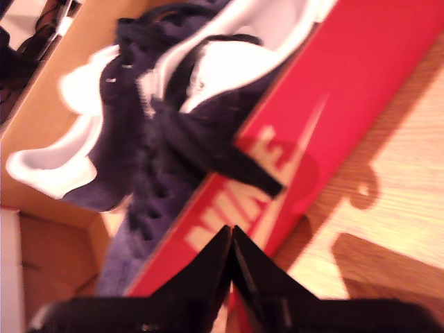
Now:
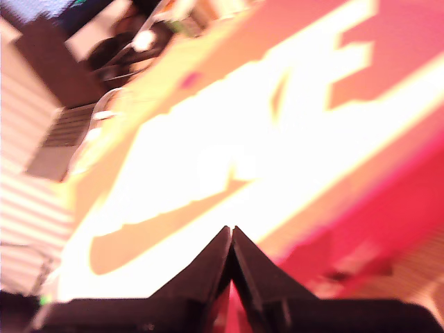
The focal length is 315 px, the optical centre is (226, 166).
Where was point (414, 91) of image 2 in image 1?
out of view
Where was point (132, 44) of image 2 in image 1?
[57, 36]
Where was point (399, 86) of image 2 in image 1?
out of view
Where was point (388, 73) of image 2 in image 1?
out of view
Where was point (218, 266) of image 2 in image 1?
on the gripper
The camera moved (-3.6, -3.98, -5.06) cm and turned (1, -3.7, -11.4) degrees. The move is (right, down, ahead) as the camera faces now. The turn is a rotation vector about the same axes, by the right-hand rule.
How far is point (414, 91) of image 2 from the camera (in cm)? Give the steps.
In image 1: out of view, so can't triangulate
Estimated depth: about 15.7 cm
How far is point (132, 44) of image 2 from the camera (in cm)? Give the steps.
In image 1: (57, 36)
Lens distortion: small
With the camera's turn undone = (57, 36) rotated by (-1, 3.7, 11.4) degrees = (110, 18)
Disparity in y = 18 - 44 = -26 px
Pixels from centre = 18 - 166 = -148 px
Depth = (focal length * move down - pixels from centre * move ahead) / disparity = (315 * (-3.98) - (-148) * (-5.06)) / (-26) = (-1253.7 - 748.88) / (-26) = -2002.58 / (-26) = 77.0 cm
